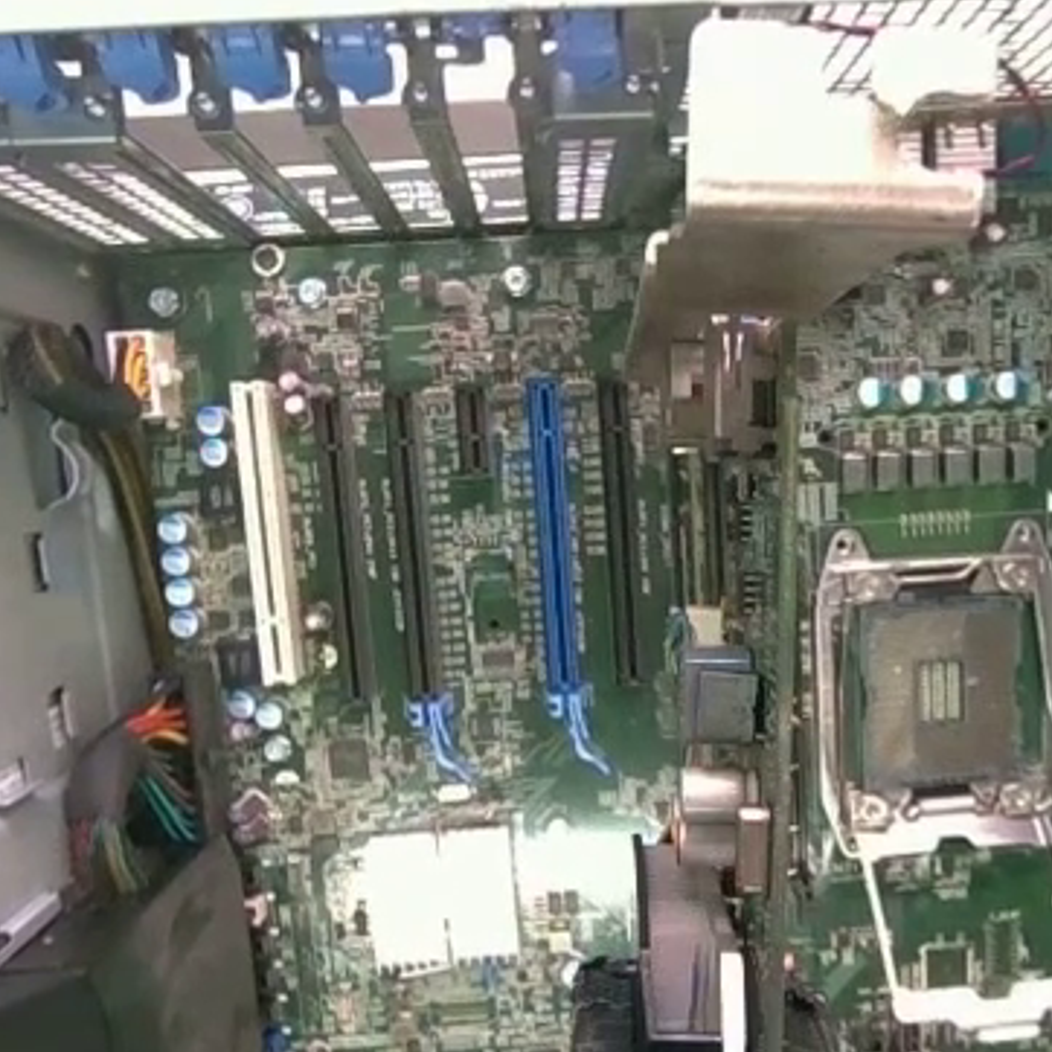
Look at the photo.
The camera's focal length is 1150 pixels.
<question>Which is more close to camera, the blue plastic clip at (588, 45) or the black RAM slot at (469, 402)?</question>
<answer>the blue plastic clip</answer>
